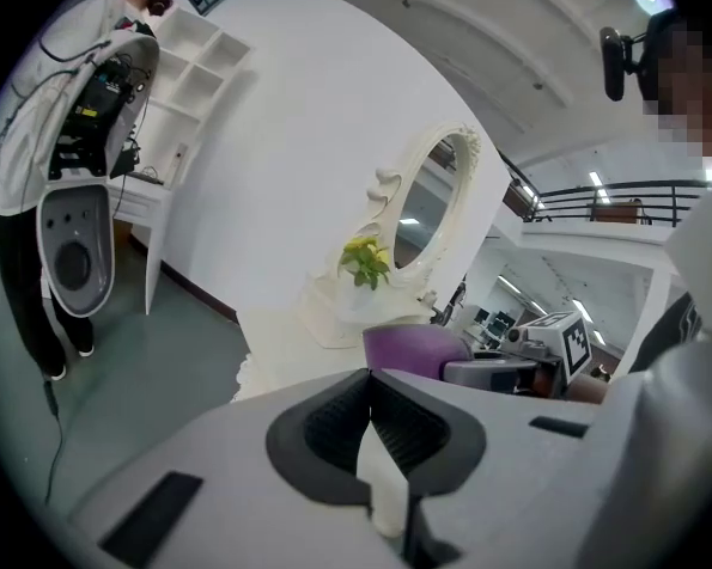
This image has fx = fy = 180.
**Based on this photo, what's the distance between the spot at pixel (218, 199) and the spot at pixel (341, 346) in inches? Just the number.**
56.0

**Which is more close to camera, the spot at pixel (341, 346) or the spot at pixel (345, 129)?**
spot at pixel (341, 346)

**If I'm looking through this camera, how far away is the spot at pixel (346, 175) in inches? Just the number.**
43.5

**In this image, which is closer: the spot at pixel (457, 257) or the spot at pixel (528, 340)?**
spot at pixel (528, 340)

**What depth does the camera see the spot at pixel (470, 237) at in inches? Just the number.**
40.6

**distance from camera to the spot at pixel (218, 199) in inches? Just the number.**
42.4

**What is the true 3D distance from the spot at pixel (470, 237) to the spot at pixel (346, 175) in inches? Just the number.**
36.5

